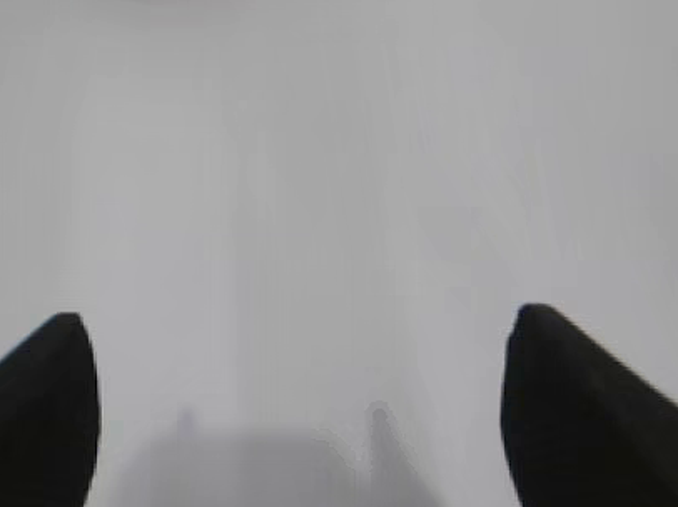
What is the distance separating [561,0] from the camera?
1.230ft

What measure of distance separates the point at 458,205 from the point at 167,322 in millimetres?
116

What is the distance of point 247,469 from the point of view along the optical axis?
10.10 inches

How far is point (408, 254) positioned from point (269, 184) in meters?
0.060

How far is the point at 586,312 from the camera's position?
290 mm

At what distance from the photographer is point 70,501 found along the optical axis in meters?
0.109

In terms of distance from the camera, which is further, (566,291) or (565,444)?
(566,291)

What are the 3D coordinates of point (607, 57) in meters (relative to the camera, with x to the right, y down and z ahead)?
(0.116, -0.085, 0.356)

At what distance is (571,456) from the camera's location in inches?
3.90

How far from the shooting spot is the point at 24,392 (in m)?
0.094

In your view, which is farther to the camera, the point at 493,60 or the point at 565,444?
the point at 493,60

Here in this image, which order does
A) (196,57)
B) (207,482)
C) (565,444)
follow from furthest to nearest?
(196,57) > (207,482) > (565,444)

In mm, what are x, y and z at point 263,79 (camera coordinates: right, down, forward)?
(-32, -74, 344)

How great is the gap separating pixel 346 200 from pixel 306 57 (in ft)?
0.257

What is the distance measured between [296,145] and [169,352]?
0.099 metres

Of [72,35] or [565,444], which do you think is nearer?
[565,444]

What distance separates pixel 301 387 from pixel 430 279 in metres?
0.061

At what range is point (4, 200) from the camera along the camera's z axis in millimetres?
307

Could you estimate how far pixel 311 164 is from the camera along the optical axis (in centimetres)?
32.1

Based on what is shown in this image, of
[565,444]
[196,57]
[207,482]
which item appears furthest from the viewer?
[196,57]

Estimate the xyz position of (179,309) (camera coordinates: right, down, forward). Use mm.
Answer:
(-55, 19, 285)

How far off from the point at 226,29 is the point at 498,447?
213 mm

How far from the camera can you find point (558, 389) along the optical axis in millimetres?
101
